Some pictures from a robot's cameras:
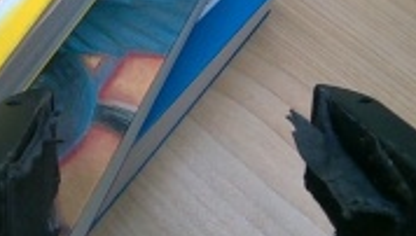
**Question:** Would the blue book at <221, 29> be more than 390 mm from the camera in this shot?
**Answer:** No

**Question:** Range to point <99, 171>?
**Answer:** 108 mm

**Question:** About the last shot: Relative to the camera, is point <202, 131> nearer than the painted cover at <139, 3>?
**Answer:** No

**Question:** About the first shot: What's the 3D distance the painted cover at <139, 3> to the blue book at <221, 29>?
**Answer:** 35 mm

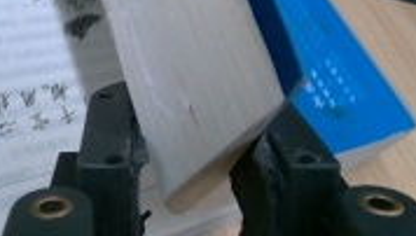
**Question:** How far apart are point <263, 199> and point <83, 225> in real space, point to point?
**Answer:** 31 mm

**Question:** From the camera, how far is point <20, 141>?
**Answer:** 141 mm

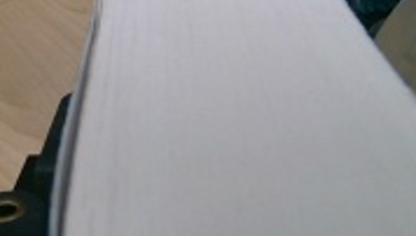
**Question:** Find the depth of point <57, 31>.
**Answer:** 421 mm

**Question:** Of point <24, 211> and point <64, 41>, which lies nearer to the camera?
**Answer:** Point <24, 211>

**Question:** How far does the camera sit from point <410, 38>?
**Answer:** 392 mm

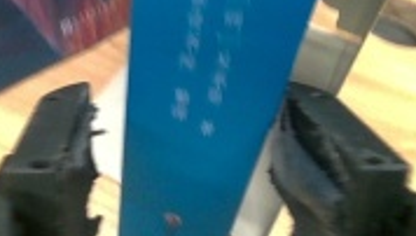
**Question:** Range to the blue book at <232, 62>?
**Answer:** 87 mm

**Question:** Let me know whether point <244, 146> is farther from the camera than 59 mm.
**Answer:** Yes

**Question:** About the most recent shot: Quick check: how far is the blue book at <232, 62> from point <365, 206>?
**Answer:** 31 mm

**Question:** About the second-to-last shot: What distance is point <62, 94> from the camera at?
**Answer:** 380 mm

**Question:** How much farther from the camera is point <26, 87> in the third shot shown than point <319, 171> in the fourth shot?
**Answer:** 295 mm

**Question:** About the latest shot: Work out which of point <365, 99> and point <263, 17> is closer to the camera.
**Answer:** Point <263, 17>

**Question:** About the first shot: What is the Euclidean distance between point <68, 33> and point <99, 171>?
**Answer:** 40 mm

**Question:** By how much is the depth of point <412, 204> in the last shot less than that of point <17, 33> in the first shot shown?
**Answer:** 22 mm

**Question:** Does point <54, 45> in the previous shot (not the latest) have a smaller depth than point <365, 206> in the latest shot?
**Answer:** No

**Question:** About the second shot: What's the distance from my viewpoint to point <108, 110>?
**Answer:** 93 mm

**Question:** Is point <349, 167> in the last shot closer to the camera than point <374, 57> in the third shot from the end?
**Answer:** Yes

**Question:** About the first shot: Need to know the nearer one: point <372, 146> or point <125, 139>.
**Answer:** Point <372, 146>

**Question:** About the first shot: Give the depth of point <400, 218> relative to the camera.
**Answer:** 74 mm

